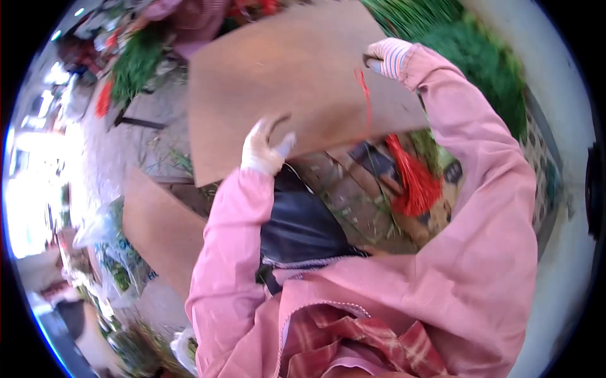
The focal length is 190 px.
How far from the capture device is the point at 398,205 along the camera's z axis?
0.755 meters

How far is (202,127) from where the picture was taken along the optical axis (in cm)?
43.7

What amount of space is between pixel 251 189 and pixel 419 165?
731mm

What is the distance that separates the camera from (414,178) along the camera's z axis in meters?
0.708

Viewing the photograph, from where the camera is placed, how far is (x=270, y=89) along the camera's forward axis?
41.0cm

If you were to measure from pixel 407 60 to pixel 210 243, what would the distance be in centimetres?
40.1

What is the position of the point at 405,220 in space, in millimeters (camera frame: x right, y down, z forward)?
(436, 123, 757)

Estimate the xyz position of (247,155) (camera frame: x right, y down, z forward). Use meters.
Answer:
(-0.094, -0.058, 0.300)

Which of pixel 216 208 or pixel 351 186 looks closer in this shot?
pixel 216 208

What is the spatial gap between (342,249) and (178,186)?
2.814ft

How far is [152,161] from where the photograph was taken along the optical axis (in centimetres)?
100.8

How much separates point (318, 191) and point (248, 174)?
550mm

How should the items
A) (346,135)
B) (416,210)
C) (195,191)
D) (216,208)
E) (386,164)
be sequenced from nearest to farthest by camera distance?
1. (216,208)
2. (346,135)
3. (416,210)
4. (386,164)
5. (195,191)

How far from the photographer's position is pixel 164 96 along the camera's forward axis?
0.979m

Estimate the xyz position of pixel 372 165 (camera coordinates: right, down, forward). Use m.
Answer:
(0.282, -0.110, 0.775)

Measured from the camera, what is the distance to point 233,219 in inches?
10.88

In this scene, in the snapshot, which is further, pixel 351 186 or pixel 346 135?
pixel 351 186

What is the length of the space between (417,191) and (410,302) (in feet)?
2.256

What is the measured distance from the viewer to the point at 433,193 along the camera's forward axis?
706 mm

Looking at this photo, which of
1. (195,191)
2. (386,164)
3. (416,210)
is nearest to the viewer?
(416,210)

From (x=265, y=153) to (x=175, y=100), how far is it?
1.175 m

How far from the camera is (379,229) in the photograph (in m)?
0.797
